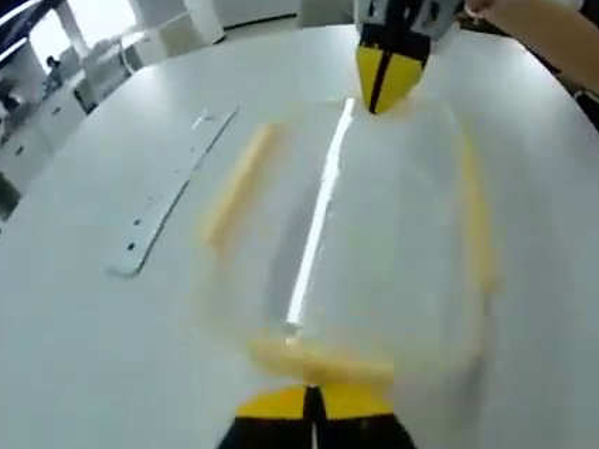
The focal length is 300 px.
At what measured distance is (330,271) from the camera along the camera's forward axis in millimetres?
221

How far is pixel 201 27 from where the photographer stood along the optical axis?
340.3 cm

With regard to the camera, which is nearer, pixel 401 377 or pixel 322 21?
pixel 401 377

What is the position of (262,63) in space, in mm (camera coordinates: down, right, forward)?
(-328, -76, 540)

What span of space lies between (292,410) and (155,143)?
452 millimetres

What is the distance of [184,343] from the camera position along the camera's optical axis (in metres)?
0.208

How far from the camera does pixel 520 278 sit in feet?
0.589

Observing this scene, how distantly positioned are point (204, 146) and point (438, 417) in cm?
38.3

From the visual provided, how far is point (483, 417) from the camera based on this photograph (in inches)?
5.15

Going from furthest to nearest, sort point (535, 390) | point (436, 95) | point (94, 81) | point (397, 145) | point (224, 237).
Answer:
point (94, 81)
point (436, 95)
point (397, 145)
point (224, 237)
point (535, 390)

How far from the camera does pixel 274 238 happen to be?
0.252 metres

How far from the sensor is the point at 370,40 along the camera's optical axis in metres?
0.176

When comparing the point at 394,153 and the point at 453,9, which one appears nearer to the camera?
the point at 453,9

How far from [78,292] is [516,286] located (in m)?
0.427

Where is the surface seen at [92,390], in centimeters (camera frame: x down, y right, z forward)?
(14.5, -19.1, 19.2)

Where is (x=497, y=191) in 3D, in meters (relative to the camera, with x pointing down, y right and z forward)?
(-0.034, 0.183, 0.233)

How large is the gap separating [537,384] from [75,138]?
0.969 meters

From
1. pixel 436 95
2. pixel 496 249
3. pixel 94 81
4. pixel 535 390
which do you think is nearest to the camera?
pixel 535 390

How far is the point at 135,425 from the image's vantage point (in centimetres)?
16.9

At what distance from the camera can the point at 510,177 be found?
0.240 metres

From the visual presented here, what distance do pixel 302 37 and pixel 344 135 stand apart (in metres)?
0.462

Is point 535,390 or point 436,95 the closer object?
point 535,390

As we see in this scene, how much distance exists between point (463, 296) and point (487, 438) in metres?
0.102
